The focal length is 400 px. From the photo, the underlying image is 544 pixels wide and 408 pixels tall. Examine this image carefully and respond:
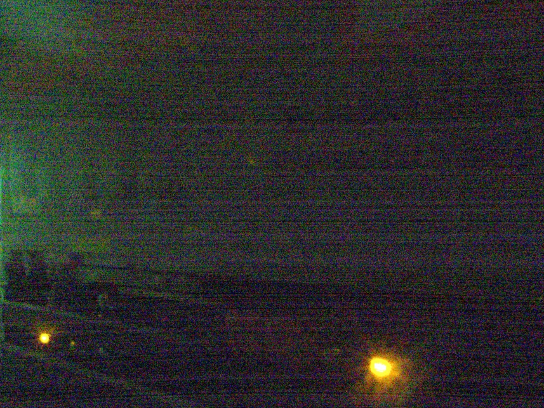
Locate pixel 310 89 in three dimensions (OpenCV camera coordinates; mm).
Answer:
(175, -491, 1822)

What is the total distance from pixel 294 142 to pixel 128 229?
1261 millimetres

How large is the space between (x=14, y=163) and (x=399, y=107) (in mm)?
3144

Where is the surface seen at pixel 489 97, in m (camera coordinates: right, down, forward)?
(0.78, -0.37, 1.43)

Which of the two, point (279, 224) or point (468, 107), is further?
point (279, 224)

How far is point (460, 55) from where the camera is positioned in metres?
1.42

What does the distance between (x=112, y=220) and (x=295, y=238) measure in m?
1.39

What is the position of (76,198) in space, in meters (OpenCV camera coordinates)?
(-1.39, -0.04, 2.95)

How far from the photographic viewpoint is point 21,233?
3.36 metres

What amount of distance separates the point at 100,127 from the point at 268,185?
142cm

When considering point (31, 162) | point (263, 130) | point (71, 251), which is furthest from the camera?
point (31, 162)

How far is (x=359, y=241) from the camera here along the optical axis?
1606mm

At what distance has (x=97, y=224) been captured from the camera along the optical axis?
2.79 m

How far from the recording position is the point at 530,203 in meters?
1.35

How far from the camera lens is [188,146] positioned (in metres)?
2.33

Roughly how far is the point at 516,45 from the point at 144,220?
2090 millimetres

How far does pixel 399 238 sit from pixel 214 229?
40.3 inches

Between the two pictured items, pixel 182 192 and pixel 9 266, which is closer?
pixel 182 192

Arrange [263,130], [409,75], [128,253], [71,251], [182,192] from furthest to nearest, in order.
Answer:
[71,251] > [128,253] > [182,192] > [263,130] > [409,75]

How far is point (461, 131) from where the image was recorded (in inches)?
57.8

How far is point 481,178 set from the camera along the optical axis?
1.43 metres

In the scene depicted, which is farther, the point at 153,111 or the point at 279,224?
the point at 153,111

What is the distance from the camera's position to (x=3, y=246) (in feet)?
11.5
